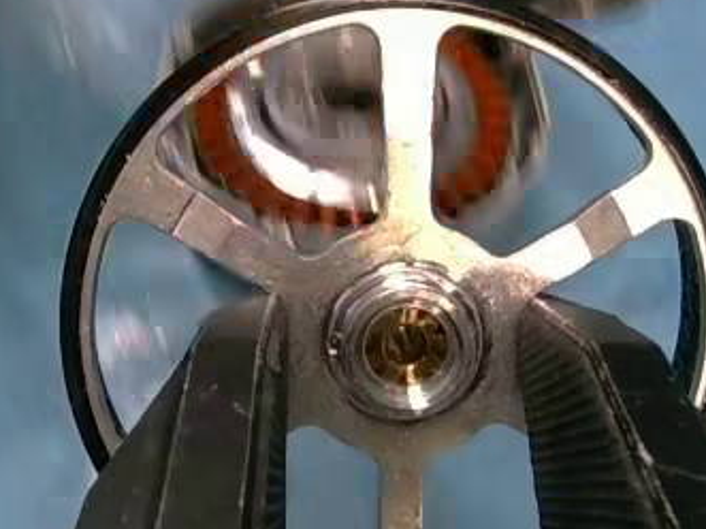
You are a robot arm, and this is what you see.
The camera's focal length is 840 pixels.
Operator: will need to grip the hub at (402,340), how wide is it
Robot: 18 mm
